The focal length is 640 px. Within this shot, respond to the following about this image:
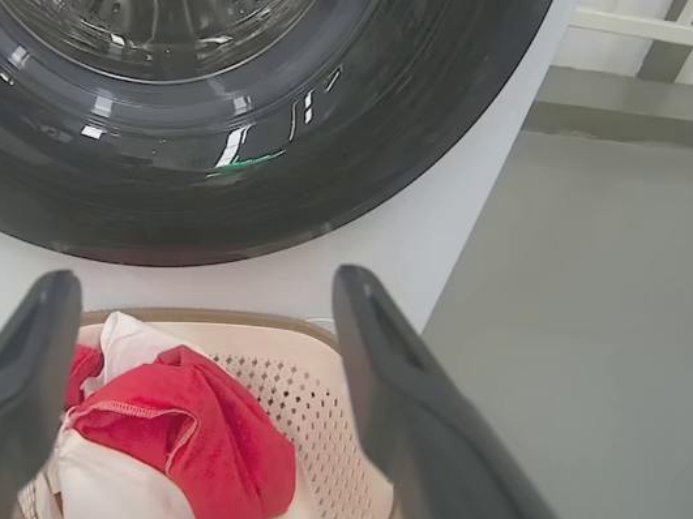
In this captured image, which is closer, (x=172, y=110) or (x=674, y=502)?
(x=172, y=110)

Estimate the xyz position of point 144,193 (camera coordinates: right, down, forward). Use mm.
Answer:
(-152, -50, 464)

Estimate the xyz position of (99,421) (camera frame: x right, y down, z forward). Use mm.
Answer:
(-190, 128, 474)

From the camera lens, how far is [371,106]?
18.45 inches

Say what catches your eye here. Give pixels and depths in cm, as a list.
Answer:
- cream basket (336, 459): 61.3 cm

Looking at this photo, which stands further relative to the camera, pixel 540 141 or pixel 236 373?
pixel 540 141

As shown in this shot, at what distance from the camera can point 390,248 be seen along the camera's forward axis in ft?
2.004

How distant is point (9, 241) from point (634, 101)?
1.625m

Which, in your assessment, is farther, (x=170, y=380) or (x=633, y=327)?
(x=633, y=327)

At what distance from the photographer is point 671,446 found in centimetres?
88.0

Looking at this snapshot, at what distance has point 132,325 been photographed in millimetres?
552

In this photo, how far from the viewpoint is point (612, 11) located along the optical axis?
175.1 cm

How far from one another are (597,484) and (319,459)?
0.343 m

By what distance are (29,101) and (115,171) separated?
8.4cm

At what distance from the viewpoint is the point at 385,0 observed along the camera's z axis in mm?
437

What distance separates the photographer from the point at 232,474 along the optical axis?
1.633ft

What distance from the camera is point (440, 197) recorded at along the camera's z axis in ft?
1.926

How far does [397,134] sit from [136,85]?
0.208 metres
